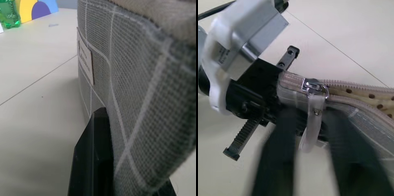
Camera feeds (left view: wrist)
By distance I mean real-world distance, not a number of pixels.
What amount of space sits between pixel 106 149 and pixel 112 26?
4.9 centimetres

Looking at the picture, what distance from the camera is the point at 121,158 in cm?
5.5

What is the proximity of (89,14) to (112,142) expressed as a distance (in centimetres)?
7.1

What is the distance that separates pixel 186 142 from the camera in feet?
0.137

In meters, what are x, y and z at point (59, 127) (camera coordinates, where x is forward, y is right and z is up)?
(0.159, -0.038, -0.030)

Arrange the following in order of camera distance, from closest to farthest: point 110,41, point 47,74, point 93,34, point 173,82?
point 173,82
point 110,41
point 93,34
point 47,74

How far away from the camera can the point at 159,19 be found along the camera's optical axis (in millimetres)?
46

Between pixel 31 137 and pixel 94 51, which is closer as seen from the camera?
pixel 94 51

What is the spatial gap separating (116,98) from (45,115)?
0.132m

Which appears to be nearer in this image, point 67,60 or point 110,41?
point 110,41

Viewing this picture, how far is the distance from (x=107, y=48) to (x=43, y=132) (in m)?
0.114

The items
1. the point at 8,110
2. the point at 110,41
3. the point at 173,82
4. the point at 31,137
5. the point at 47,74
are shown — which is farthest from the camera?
the point at 47,74

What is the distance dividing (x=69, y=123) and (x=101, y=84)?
82 mm

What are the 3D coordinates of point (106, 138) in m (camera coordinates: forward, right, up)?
(0.064, 0.003, -0.016)

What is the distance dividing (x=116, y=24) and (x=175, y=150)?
4.9 centimetres

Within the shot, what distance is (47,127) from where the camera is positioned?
0.160 m

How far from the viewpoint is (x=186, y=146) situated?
0.138 ft

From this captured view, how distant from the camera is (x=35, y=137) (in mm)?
152

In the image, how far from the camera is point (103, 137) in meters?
0.064

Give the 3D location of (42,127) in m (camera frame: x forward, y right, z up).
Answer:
(0.161, -0.057, -0.030)

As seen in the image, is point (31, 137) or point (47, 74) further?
point (47, 74)

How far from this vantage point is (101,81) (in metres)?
0.095

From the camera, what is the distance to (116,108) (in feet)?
0.203
